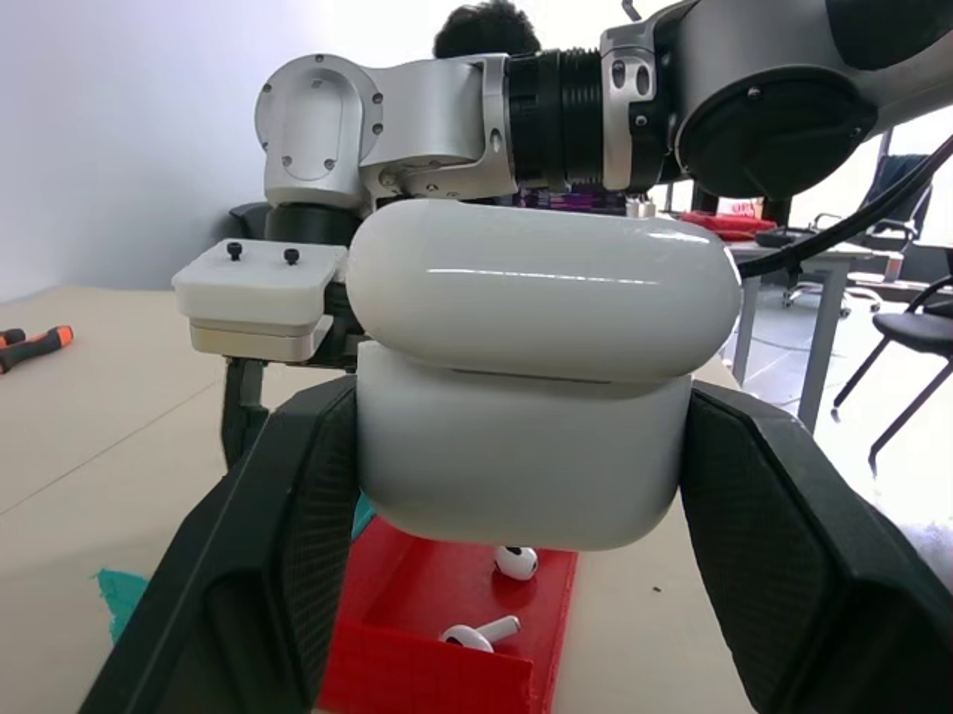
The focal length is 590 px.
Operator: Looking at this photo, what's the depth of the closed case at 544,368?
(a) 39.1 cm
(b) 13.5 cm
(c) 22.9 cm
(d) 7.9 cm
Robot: d
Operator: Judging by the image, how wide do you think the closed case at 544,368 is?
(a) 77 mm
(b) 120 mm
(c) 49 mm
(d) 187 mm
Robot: c
